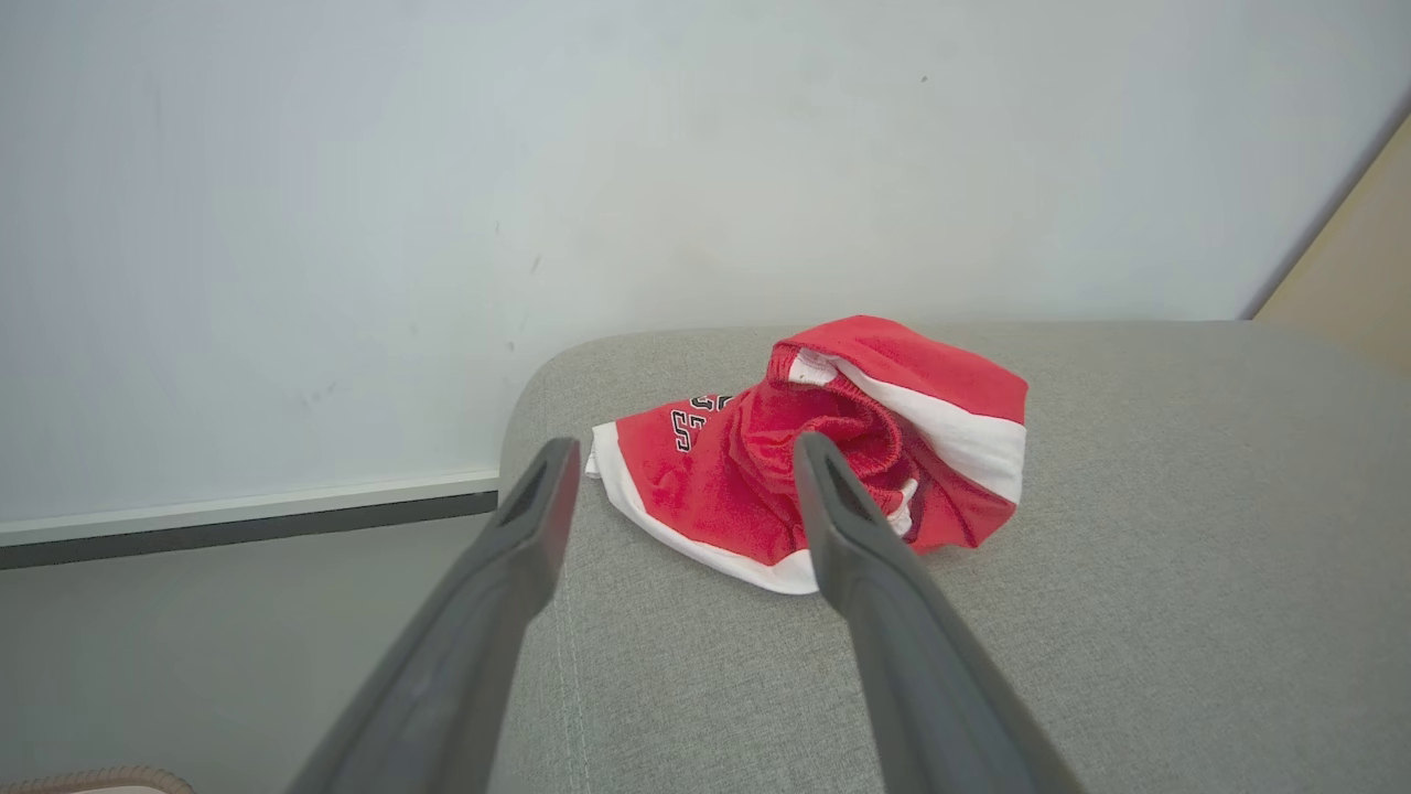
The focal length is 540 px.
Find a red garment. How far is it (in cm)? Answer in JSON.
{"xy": [913, 404], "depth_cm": 25.7}
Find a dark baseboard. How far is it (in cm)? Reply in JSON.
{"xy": [295, 527], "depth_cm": 64.0}
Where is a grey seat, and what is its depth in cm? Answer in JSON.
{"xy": [1183, 597], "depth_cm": 29.0}
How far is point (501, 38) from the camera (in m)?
0.417
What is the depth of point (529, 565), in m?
0.090
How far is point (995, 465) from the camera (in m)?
0.256
